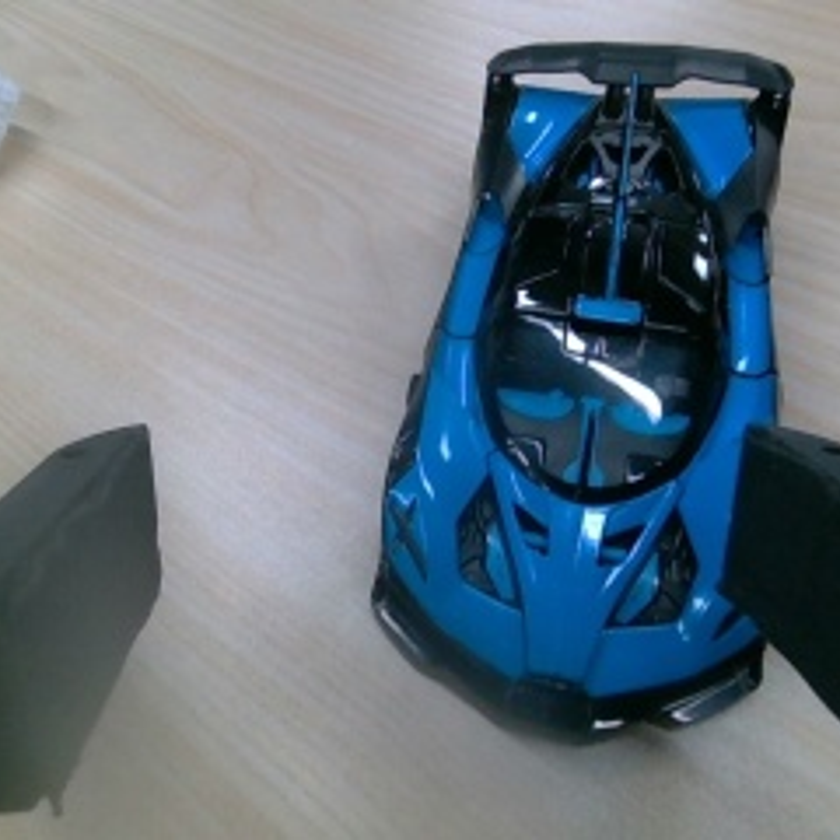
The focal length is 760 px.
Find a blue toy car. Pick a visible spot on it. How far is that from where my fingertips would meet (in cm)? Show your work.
Where the fingertips would meet: pixel (437, 463), depth ≈ 11.2 cm
Blue toy car: pixel (593, 390), depth ≈ 13.5 cm
Ahead = object depth - fingertip depth = 13.5 - 11.2 = 2.3 cm
Right of the fingertips ≈ 3.0 cm
Down from the fingertips ≈ -1.2 cm
Straight-line distance = sqrt(ahead^2 + right^2 + down^2) = sqrt(2.3^2 + 3.0^2 + (-1.2)^2) = 4.0 cm
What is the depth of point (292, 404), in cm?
17.1
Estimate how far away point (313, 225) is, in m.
0.20
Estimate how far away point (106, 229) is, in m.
0.21
